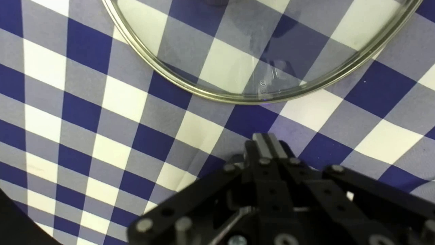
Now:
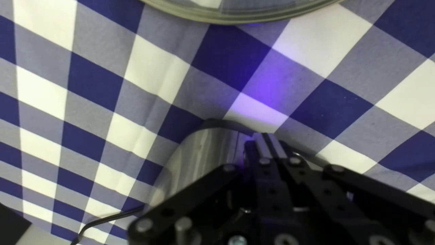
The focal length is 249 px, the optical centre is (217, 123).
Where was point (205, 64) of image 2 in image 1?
[234, 127]
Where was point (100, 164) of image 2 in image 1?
[148, 202]
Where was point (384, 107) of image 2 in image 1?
[361, 150]
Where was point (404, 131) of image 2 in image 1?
[379, 166]
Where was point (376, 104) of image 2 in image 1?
[355, 149]
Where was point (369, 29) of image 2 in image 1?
[341, 101]
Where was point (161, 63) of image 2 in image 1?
[202, 127]
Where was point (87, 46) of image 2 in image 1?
[151, 118]
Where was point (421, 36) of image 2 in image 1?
[375, 105]
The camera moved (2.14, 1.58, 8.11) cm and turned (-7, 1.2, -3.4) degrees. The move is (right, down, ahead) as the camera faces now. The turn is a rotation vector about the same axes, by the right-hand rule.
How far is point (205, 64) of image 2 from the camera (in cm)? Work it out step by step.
Match in image 1: (234, 127)
Lens distortion: small
With the camera's turn undone = (234, 127) rotated by (7, -1.2, 3.4) degrees = (229, 97)
Parallax in y = 97 - 64 = 33 px
Pixels from centre = 97 - 123 = -26 px
Depth = (focal length * move down - pixels from centre * move ahead) / parallax = (249 * 1.58 - (-26) * 8.11) / 33 = (393.42 - (-210.86)) / 33 = 604.28 / 33 = 18.3 cm
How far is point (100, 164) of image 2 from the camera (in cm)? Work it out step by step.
Match in image 1: (148, 202)
Lens distortion: small
With the camera's turn undone = (148, 202) rotated by (7, -1.2, 3.4) degrees = (141, 166)
Parallax in x = 141 - 100 = 41 px
Pixels from centre = 141 - 217 = -76 px
Depth = (focal length * move right - pixels from centre * move ahead) / parallax = (249 * 2.14 - (-76) * 8.11) / 41 = (532.86 - (-616.36)) / 41 = 1149.22 / 41 = 28.0 cm
